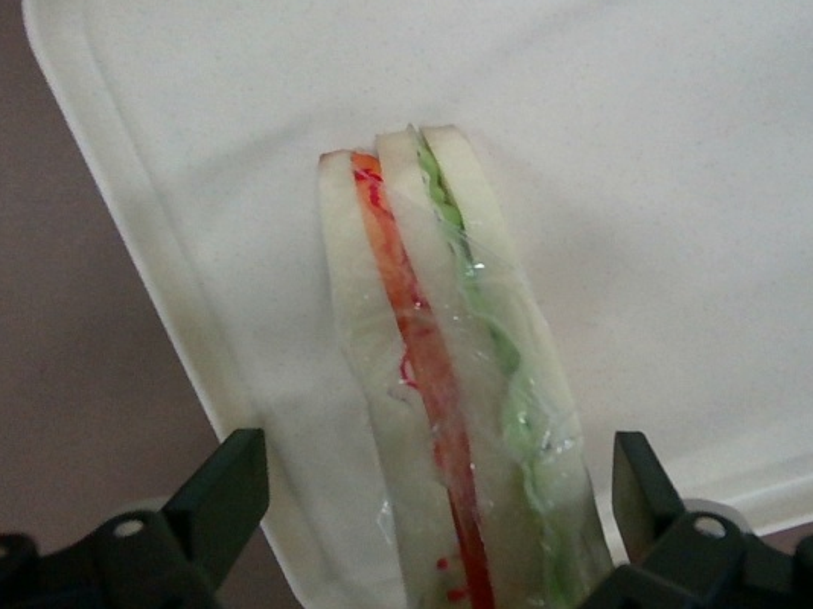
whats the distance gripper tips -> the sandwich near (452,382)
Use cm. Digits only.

2.9

